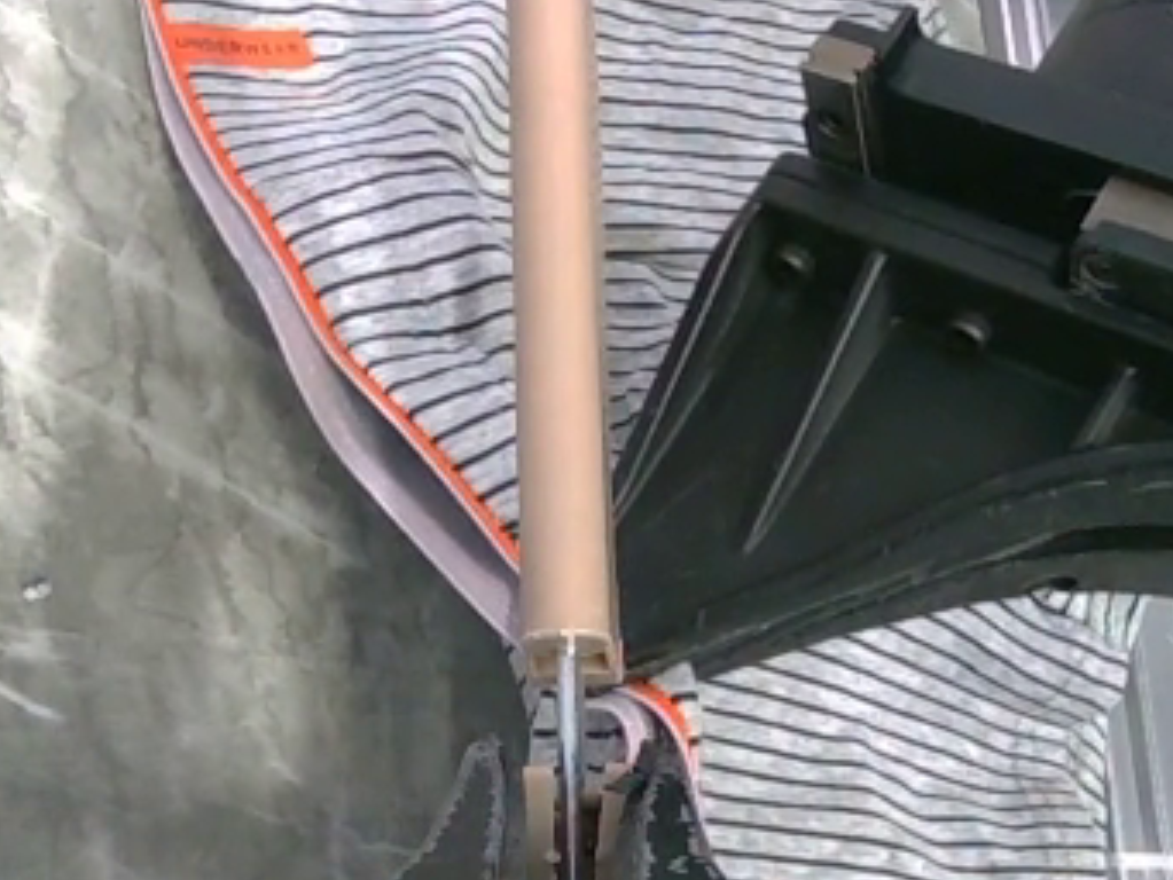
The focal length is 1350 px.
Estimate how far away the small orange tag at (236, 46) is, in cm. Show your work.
Physical size ≈ 2.8 cm
Endpoints: (169, 44), (310, 50)
Apparent size = sqrt((310 - 169)^2 + (50 - 44)^2) = 141 px
Depth = focal length * physical size / apparent size = 1350 * 2.8 / 141 = 26.8 cm
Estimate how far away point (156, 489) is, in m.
0.24
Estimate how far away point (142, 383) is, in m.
0.25
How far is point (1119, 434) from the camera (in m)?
0.19
